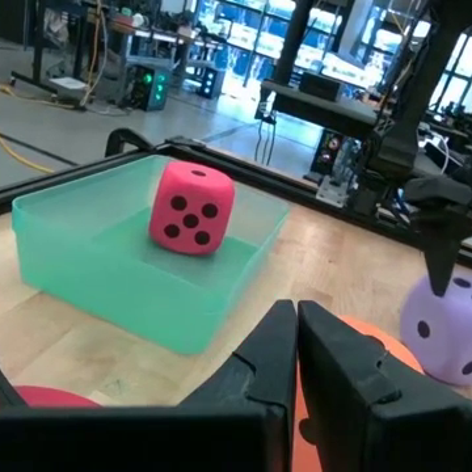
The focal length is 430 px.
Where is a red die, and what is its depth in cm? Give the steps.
Position in the image: (196, 192)
Edge pixels: (181, 252), (202, 166)
Span in the image = √((202 - 181)² + (252 - 166)²) = 89 px
Actual span ≈ 9.8 cm
Depth = focal length × actual span / span in the image = 430 × 9.8 / 89 = 47.3 cm
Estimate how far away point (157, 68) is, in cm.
415.0
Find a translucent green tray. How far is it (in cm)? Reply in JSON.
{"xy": [161, 293], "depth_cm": 30.9}
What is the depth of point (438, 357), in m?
0.395
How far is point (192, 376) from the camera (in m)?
0.318
